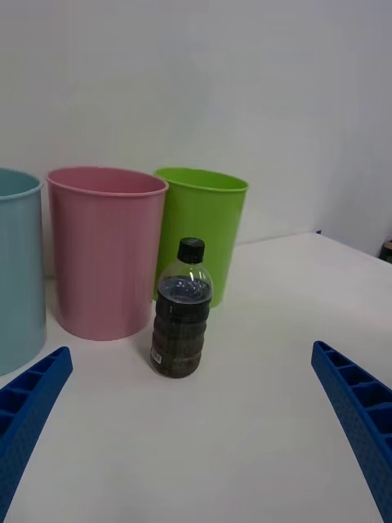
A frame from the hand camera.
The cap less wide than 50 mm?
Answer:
Yes
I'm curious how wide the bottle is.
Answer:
64 mm wide.
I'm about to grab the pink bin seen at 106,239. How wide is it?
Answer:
About 140 mm.
